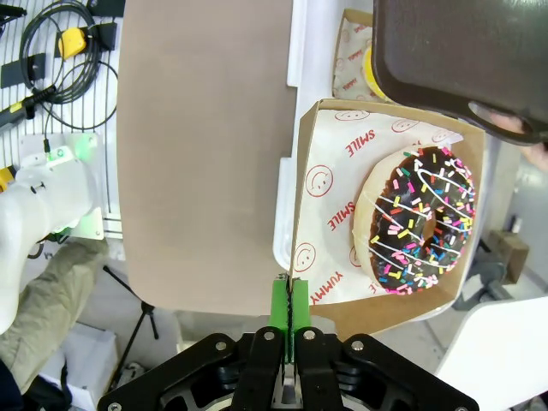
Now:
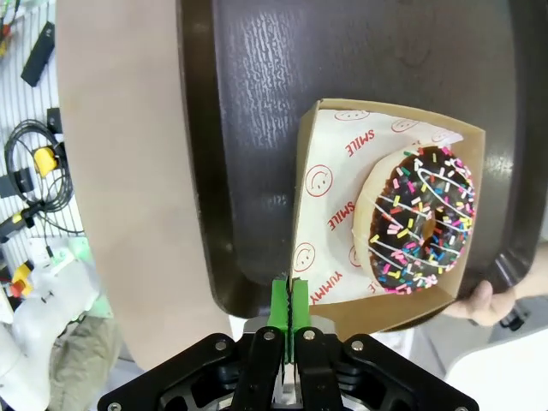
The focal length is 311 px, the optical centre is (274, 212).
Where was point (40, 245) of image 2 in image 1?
[34, 143]
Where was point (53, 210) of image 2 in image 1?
[62, 101]
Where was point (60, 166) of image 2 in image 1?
[89, 49]
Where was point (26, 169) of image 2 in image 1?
[43, 54]
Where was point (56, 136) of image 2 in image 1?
[95, 18]
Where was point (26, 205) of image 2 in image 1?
[31, 94]
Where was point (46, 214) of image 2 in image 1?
[52, 106]
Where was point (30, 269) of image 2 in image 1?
[12, 173]
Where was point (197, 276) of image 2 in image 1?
[244, 164]
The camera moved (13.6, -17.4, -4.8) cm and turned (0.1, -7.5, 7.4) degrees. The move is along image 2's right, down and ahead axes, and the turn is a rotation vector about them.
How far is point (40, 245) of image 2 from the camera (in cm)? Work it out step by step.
Match in image 1: (34, 143)
Lens distortion: too large to triangulate
Estimated depth: about 65.2 cm
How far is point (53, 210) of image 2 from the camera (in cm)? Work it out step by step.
Match in image 1: (62, 101)
Lens distortion: too large to triangulate
Estimated depth: about 62.1 cm
